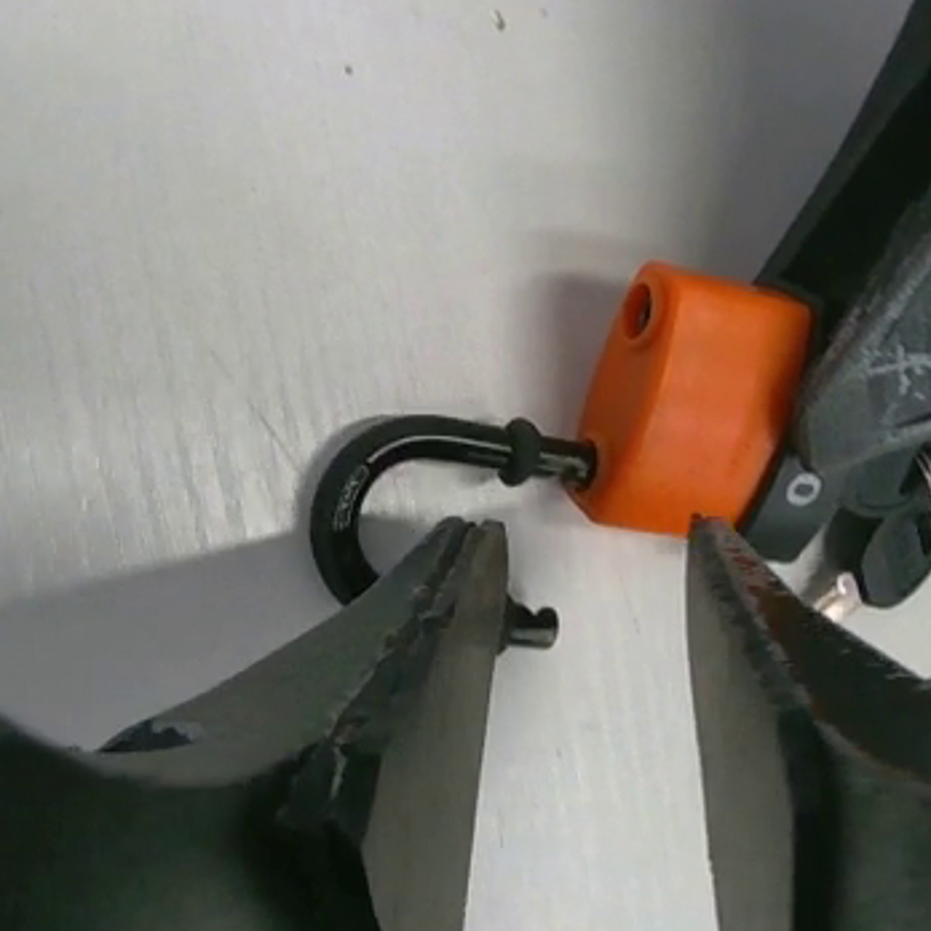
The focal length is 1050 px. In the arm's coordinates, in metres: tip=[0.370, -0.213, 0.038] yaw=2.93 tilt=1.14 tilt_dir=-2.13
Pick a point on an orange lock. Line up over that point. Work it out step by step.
Orange lock: at (688, 402)
Where the gripper would land: (511, 543)
Offset right in the picture ≈ 0.015 m
Offset up in the picture ≈ 0.022 m
Picture right, in the arm's axes = (cos(yaw), sin(yaw)) = (cos(2.93), sin(2.93)) = (-0.978, 0.210)
Picture up, in the arm's axes = (-sin(yaw), cos(yaw)) = (-0.210, -0.978)
Move = offset right × picture right + offset up × picture up = 0.015 × (-0.978, 0.210) + 0.022 × (-0.210, -0.978) = (-0.019, -0.018) m
Goal = tip + move = (0.370, -0.213) + (-0.019, -0.018) = (0.351, -0.231) m
Distance to move = √((-0.019)² + (-0.018)²) = 0.026 m
Lined up already (within 0.02 m)? 0.026 ≥ 0.02, so no
